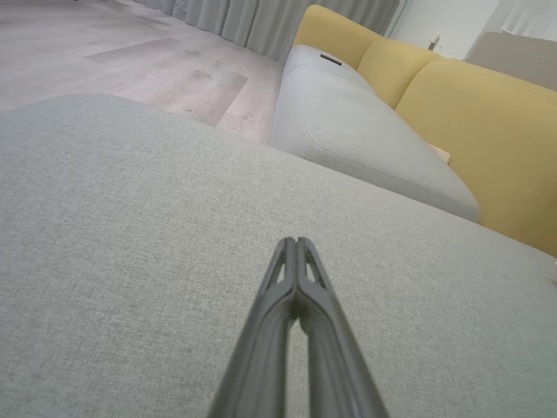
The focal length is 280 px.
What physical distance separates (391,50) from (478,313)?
212.9 centimetres

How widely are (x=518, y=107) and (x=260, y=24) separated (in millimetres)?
3166

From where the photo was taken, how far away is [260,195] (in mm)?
303

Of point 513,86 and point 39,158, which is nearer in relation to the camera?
point 39,158

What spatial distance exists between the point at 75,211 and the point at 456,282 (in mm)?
362

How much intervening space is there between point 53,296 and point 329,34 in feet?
9.569

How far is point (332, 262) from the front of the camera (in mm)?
254

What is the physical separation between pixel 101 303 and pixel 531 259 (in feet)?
1.998

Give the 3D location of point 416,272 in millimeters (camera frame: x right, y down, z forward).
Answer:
(144, 66, 285)

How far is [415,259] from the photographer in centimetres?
30.3

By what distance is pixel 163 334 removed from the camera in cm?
16.5

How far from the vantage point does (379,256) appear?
0.284 metres

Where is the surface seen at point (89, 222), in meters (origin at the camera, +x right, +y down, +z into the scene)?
(-0.136, 0.010, 0.208)

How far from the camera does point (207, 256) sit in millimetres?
217

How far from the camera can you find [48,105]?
0.336 metres

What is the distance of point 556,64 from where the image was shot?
1.042 m

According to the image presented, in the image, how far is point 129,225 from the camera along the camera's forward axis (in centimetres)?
21.7

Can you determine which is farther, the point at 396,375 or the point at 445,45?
the point at 445,45

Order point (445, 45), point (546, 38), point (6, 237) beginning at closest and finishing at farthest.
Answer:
point (6, 237) < point (546, 38) < point (445, 45)

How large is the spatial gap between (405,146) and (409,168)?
0.139 metres

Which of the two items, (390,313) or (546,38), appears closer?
(390,313)

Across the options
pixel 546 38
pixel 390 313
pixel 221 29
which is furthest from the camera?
pixel 221 29

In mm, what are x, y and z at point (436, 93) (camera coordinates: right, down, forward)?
(711, -524, 1252)
